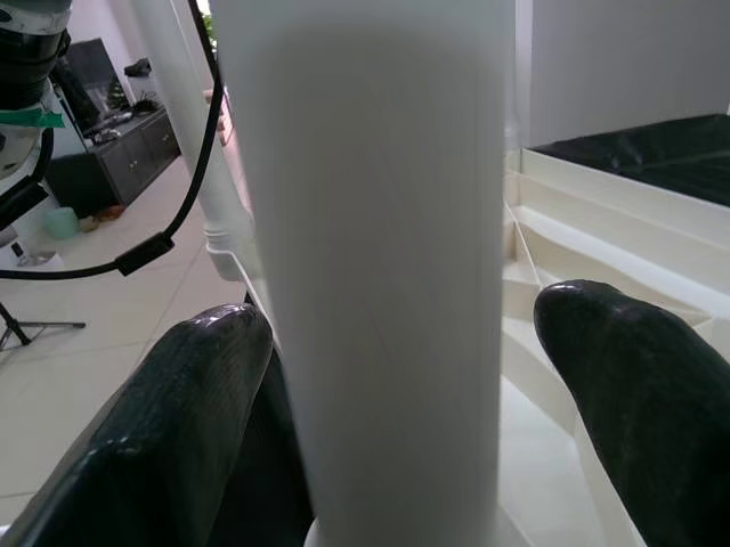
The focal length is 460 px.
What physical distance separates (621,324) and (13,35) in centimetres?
28.2

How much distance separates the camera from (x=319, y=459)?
0.263 feet

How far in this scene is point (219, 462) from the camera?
0.068 m

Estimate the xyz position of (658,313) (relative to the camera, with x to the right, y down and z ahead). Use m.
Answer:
(0.049, 0.007, 0.077)

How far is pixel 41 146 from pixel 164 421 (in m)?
0.282

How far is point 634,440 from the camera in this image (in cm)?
6.8

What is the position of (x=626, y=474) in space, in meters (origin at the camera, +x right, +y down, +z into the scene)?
(0.041, 0.032, 0.072)

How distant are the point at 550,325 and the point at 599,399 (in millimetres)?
22

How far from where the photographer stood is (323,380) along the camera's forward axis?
2.92 inches

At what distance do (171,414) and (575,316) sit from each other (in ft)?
0.239

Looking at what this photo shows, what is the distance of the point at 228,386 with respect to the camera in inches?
2.99

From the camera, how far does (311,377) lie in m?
0.076

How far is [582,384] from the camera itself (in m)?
0.084

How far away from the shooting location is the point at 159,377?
2.54 inches

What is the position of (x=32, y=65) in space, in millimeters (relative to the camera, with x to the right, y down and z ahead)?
(-165, -101, 226)

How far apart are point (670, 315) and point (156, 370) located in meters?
0.083

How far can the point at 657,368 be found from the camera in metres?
0.065
